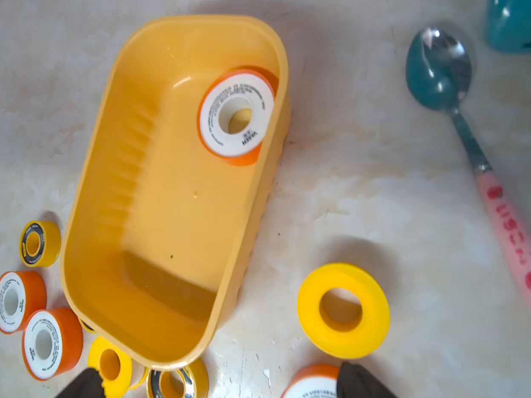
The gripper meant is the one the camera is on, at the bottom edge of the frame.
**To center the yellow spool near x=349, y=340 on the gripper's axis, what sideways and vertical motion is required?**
8.4 cm right; 6.5 cm down

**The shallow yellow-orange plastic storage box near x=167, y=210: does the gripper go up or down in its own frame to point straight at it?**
down

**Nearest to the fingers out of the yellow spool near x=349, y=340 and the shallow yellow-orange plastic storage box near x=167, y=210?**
the yellow spool

